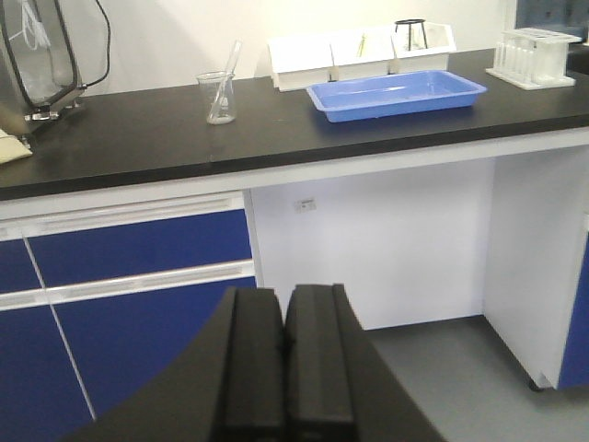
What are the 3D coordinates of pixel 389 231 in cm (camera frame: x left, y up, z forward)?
(-29.2, -8.1, 128.0)

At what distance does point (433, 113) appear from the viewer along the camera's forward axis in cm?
88.0

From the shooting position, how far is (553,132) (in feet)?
2.626

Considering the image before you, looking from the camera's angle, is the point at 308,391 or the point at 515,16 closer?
the point at 308,391

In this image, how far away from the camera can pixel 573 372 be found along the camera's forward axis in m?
1.067

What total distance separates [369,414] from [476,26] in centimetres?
158.7

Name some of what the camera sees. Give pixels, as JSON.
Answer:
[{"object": "test tube", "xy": [227, 70]}]

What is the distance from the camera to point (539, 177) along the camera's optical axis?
1.029 m

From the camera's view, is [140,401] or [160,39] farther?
[160,39]

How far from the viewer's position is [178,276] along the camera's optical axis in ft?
2.857

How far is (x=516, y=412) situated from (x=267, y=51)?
47.55 inches

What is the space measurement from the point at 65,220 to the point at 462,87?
2.671 ft

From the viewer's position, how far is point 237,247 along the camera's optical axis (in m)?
0.860

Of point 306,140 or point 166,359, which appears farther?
point 166,359

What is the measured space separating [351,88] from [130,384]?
0.819 meters

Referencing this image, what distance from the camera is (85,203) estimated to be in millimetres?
786

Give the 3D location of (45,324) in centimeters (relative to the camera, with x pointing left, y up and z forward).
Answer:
(46.5, -23.5, 88.0)

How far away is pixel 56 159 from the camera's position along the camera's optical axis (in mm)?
854
